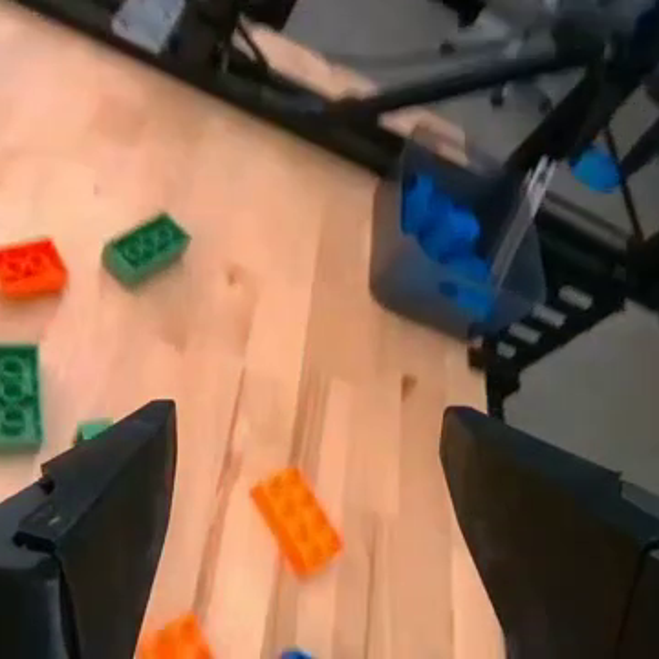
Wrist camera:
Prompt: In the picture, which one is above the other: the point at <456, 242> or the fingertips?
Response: the point at <456, 242>

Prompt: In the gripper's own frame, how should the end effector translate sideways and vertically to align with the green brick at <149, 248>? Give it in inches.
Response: 3.7 in left / 1.4 in down

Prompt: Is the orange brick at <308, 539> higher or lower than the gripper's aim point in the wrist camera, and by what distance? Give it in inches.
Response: 7.8 in down

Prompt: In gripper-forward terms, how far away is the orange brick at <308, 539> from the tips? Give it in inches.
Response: 8.6 in

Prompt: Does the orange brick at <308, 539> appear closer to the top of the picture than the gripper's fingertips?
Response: no

